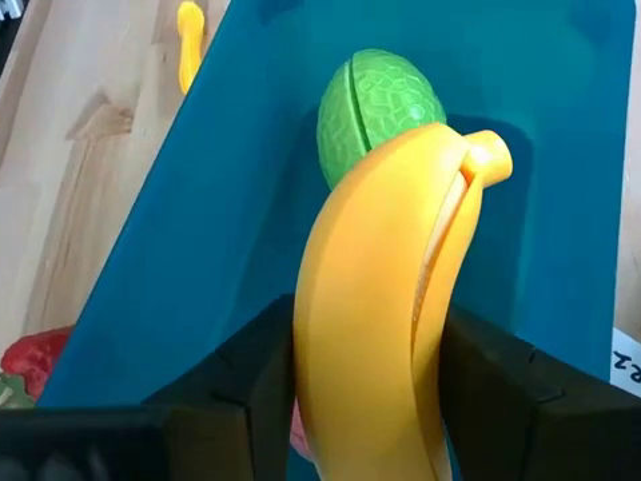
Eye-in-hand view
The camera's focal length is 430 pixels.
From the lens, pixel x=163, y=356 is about 145 mm away.
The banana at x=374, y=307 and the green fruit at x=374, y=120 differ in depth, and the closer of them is the banana.
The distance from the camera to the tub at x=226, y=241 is 171 mm.
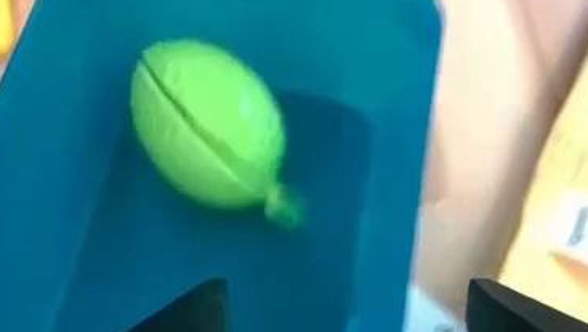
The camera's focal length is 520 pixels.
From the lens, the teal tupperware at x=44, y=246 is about 183 mm away.
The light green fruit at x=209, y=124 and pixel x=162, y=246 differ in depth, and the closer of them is the light green fruit at x=209, y=124.
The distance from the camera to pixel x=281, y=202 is 202 mm.
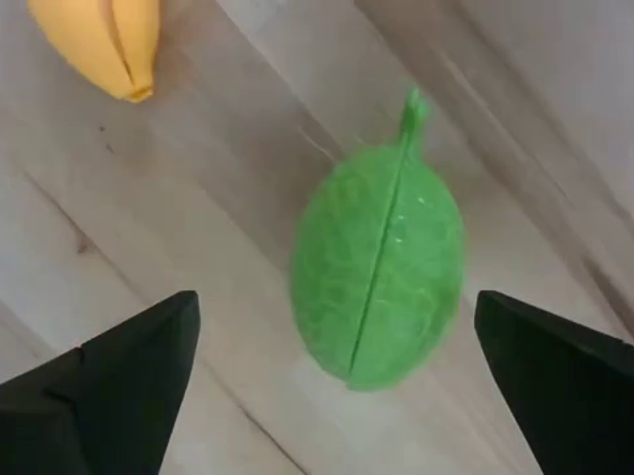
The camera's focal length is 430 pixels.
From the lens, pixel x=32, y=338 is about 165 mm away.
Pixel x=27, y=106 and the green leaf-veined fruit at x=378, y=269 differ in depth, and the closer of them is the green leaf-veined fruit at x=378, y=269.
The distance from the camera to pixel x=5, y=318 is 163 mm.
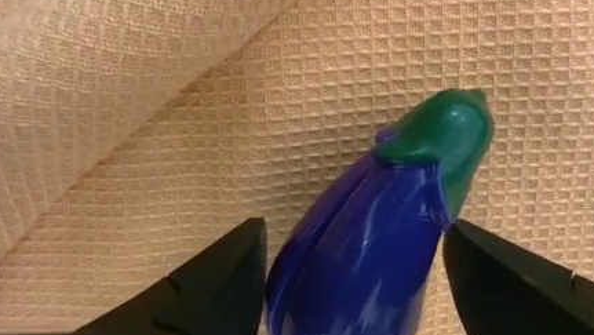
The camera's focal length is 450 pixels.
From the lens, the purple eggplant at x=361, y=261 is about 85 mm away.
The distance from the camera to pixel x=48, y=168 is 104 mm.
